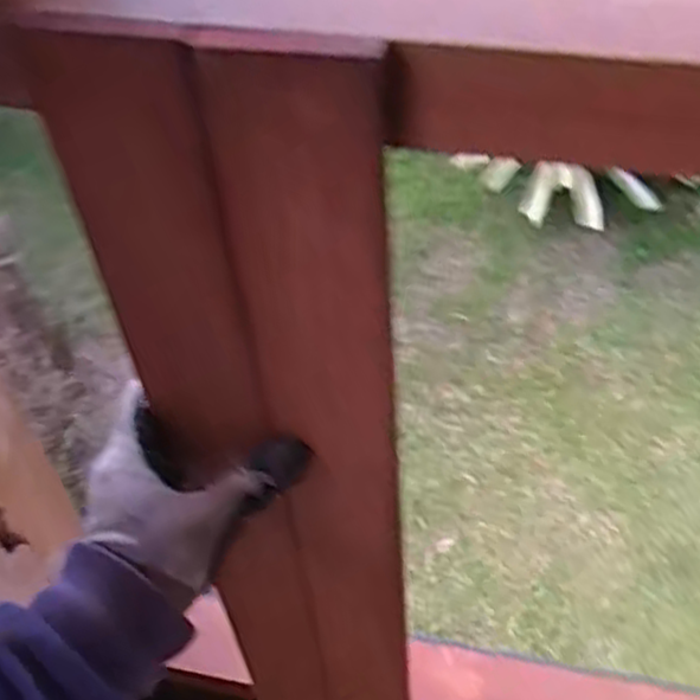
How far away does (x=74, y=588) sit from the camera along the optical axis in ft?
1.419

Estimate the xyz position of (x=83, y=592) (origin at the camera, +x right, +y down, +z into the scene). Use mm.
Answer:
(-127, 116, 431)

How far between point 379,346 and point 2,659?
22.0 cm

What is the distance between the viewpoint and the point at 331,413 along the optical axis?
441 mm

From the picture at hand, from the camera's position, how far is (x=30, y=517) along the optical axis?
75.0 cm

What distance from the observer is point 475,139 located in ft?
1.056

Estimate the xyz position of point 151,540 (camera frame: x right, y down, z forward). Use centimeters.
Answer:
(-9.7, 9.3, 44.1)

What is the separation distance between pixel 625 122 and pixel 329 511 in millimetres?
270

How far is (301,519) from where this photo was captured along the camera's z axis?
50.5 cm

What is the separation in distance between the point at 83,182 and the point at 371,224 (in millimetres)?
118

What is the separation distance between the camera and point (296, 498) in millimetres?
491

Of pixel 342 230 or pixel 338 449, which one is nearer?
pixel 342 230

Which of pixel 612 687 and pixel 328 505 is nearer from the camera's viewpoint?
pixel 328 505

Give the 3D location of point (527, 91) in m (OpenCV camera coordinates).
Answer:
(0.057, -0.083, 0.293)

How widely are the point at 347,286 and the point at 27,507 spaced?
18.51 inches

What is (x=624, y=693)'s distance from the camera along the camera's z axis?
0.765 metres

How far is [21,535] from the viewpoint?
2.445 ft

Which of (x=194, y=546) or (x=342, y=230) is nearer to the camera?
(x=342, y=230)

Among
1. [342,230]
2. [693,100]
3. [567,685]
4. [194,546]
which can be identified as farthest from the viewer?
[567,685]

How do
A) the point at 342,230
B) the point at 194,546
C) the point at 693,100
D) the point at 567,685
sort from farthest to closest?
the point at 567,685
the point at 194,546
the point at 342,230
the point at 693,100

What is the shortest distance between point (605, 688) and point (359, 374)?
493 mm

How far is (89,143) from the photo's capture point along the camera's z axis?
352 millimetres

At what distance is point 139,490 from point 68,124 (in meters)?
0.190
